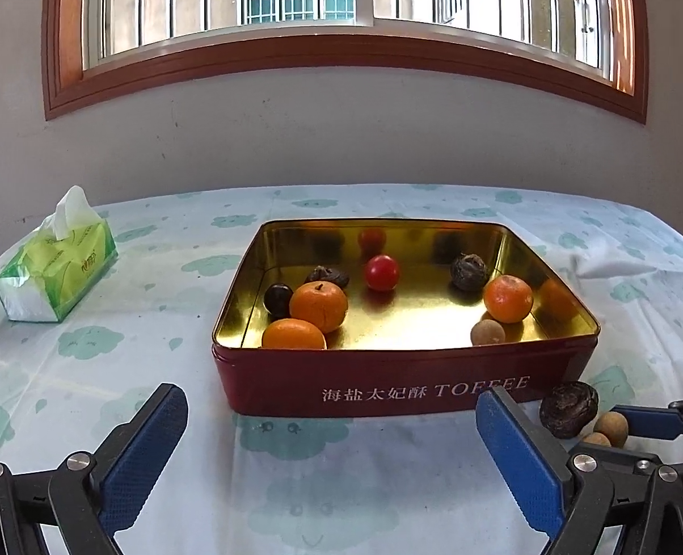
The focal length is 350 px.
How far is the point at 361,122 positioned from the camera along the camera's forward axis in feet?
2.093

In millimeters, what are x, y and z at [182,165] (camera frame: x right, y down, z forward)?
(-330, -237, 652)

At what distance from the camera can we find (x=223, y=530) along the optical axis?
0.123 m

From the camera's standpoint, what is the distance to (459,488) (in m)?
0.144

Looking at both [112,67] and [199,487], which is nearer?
[199,487]

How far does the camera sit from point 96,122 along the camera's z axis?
0.581m

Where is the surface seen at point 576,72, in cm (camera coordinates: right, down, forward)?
(60.0, -52.3, 62.2)

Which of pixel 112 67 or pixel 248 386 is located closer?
pixel 248 386

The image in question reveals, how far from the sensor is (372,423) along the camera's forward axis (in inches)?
7.21

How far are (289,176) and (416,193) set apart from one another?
10.65 inches

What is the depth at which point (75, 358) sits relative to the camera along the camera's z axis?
0.698 ft

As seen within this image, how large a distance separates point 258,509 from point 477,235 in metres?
0.293

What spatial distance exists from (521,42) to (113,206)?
97.8 centimetres

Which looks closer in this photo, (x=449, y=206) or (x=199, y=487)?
(x=199, y=487)

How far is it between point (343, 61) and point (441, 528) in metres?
0.689

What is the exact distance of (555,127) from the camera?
641 mm

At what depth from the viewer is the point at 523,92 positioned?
606 mm
